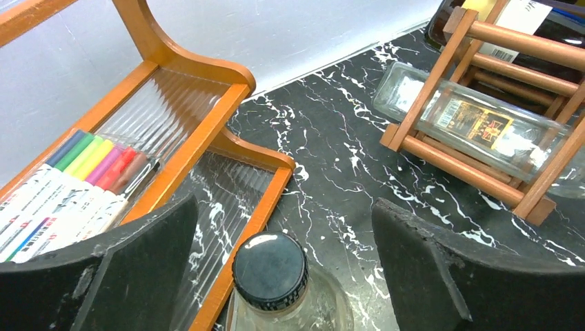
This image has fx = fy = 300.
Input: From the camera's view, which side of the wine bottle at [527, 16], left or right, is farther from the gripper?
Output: right
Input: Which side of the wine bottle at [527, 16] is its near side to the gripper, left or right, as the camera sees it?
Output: left
